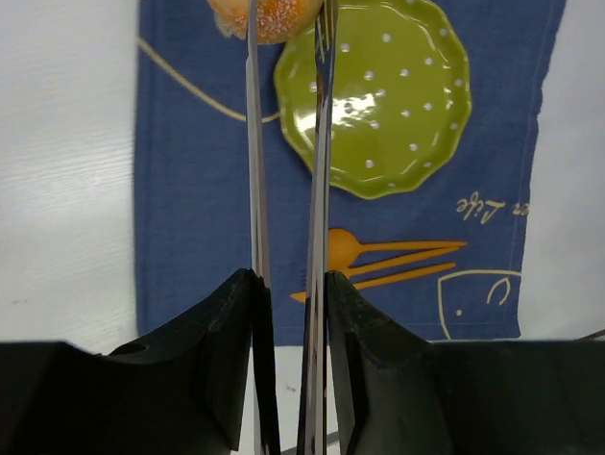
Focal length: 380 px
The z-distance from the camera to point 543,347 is three centimetres.
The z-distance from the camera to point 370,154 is thirty-seven centimetres.
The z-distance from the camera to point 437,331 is forty-two centimetres.
